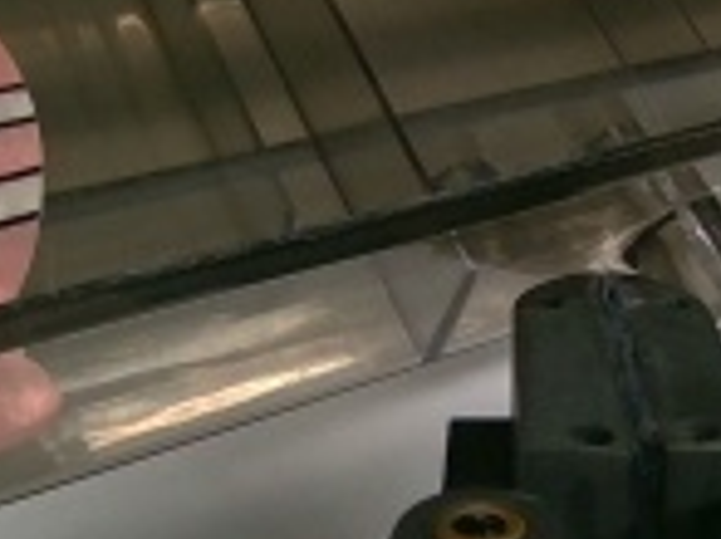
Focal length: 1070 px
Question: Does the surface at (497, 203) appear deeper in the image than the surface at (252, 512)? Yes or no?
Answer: No

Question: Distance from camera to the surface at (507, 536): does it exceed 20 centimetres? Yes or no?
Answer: No

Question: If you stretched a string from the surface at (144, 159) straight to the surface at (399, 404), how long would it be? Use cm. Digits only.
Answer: 4.5

